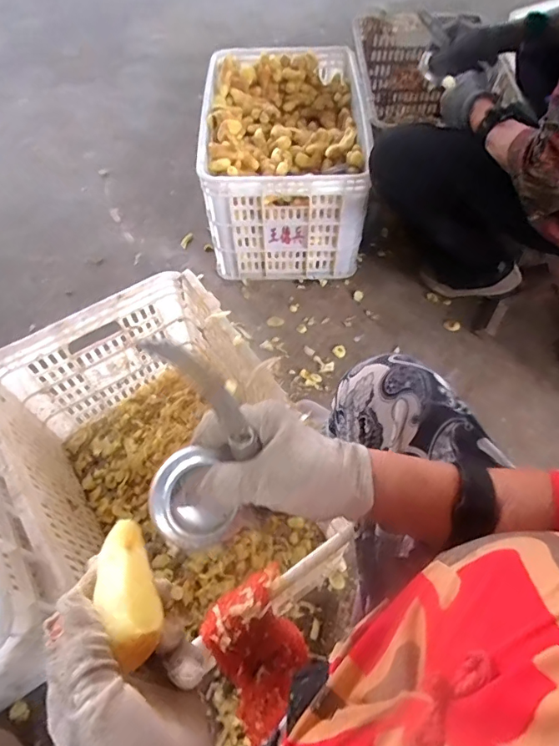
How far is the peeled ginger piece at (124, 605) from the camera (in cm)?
27.5
